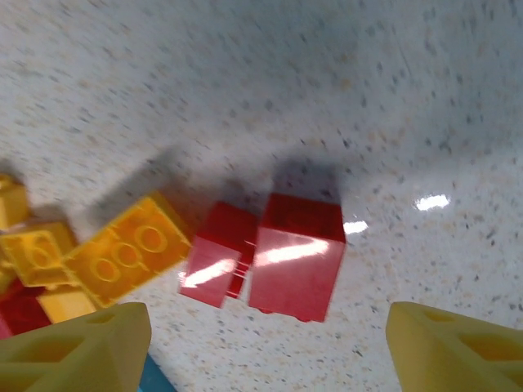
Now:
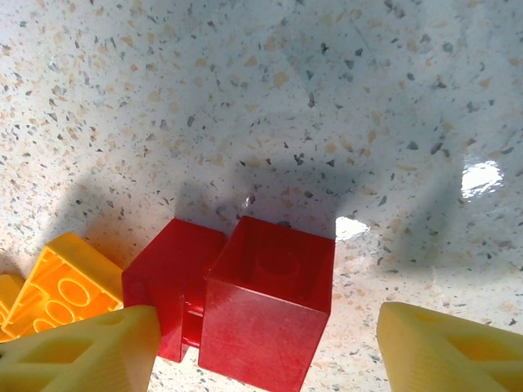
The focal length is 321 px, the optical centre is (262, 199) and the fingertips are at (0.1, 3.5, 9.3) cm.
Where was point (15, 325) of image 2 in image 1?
[77, 261]
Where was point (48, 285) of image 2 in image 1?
[125, 230]
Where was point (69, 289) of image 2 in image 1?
[146, 235]
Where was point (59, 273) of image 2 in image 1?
[141, 221]
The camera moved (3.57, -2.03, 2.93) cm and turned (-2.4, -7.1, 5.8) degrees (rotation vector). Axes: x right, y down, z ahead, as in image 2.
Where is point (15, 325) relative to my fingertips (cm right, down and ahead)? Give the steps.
Match in image 1: (77, 261)
Lens distortion: small
Without the rotation = (77, 261) rotated by (2.4, 7.1, -5.8) degrees = (134, 259)
Disparity in x = 134 − 15 = 119 px
Pixels from centre = 134 − 262 = -128 px
Depth = (focal length × move right − pixels from centre × move ahead) ÷ disparity = (321 × 3.57 − (-128) × 2.93) ÷ 119 = (1145.97 − (-375.04)) ÷ 119 = 1521.01 ÷ 119 = 12.8 cm
Right of the camera ≈ -10.0 cm
Down from the camera ≈ 5.1 cm
From the fingertips = (right, down, depth) − fingertips = (-10.0, 5.1, 12.8) − (0.1, 3.5, 9.3) = (-10.1, 1.6, 3.5) cm
Is that point where the fingertips would close? no
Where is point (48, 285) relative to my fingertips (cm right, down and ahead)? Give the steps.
Match in image 1: (125, 230)
Lens distortion: small
Without the rotation = (125, 230) rotated by (2.4, 7.1, -5.8) degrees = (173, 227)
Disparity in x = 173 − 48 = 125 px
Pixels from centre = 173 − 262 = -89 px
Depth = (focal length × move right − pixels from centre × move ahead) ÷ disparity = (321 × 3.57 − (-89) × 2.93) ÷ 125 = (1145.97 − (-260.77)) ÷ 125 = 1406.74 ÷ 125 = 11.3 cm
Right of the camera = (x − centre x) × depth ÷ focal length = (48 − 262) × 11.3 ÷ 321 = -7.5 cm
Down from the camera = (y − centre y) × depth ÷ focal length = (285 − 199) × 11.3 ÷ 321 = 3.0 cm
From the fingertips = (right, down, depth) − fingertips = (-7.5, 3.0, 11.3) − (0.1, 3.5, 9.3) = (-7.6, -0.5, 2.0) cm
Is that point where the fingertips would close? no
